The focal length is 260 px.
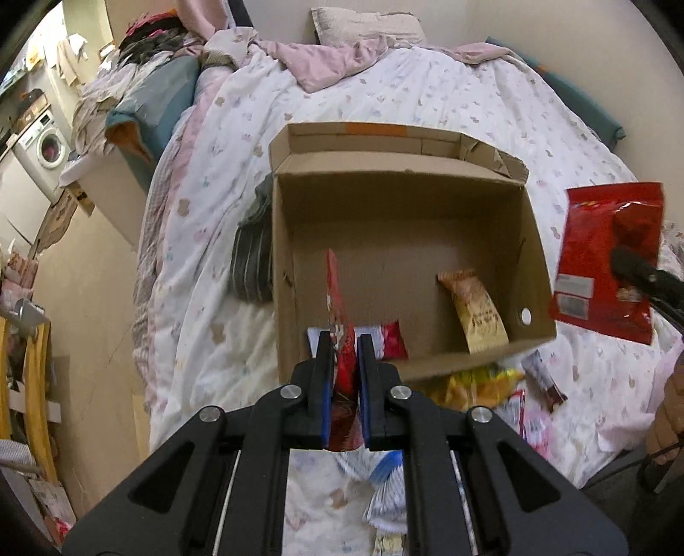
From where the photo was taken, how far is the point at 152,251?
1.134ft

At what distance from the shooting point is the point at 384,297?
0.993 feet

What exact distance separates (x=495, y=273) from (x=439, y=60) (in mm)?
848

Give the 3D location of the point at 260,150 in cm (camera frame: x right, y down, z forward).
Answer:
(-15.5, -23.2, 43.8)

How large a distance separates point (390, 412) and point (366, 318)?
0.726ft

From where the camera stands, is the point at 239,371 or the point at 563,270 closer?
the point at 563,270

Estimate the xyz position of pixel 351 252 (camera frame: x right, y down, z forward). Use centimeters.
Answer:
(0.9, -2.6, 31.5)

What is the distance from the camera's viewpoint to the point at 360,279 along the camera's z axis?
0.307 meters

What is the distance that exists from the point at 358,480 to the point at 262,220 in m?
0.310

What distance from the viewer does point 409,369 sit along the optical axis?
0.713 ft

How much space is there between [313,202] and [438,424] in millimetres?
246

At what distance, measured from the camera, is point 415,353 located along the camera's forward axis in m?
0.281

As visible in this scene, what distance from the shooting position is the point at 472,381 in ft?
0.698

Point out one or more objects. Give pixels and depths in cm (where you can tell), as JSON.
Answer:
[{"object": "bed", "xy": [428, 99], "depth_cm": 54.1}, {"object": "cardboard box", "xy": [402, 240], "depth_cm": 32.4}, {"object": "thin red packet", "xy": [338, 300]}]

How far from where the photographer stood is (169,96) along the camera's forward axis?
338 millimetres

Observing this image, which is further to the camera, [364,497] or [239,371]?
[239,371]

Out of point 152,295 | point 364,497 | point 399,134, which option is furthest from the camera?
point 399,134

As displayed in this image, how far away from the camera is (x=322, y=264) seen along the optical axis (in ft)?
1.016
